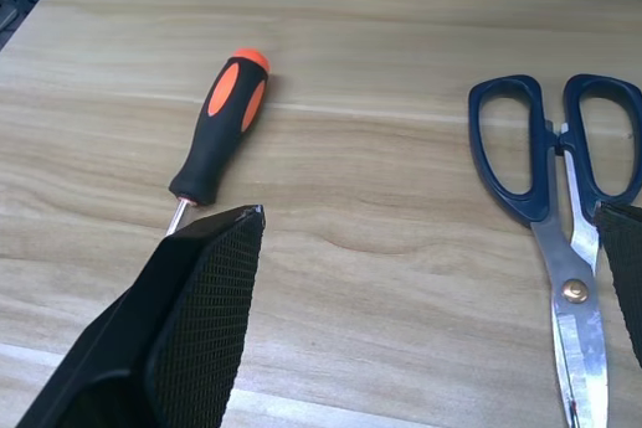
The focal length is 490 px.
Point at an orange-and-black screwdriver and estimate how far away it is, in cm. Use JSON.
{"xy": [220, 123], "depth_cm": 24.9}
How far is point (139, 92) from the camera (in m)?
0.289
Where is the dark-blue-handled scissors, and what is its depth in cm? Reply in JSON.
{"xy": [575, 312], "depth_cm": 19.4}
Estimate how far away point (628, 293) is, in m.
0.090
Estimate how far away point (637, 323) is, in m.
0.086
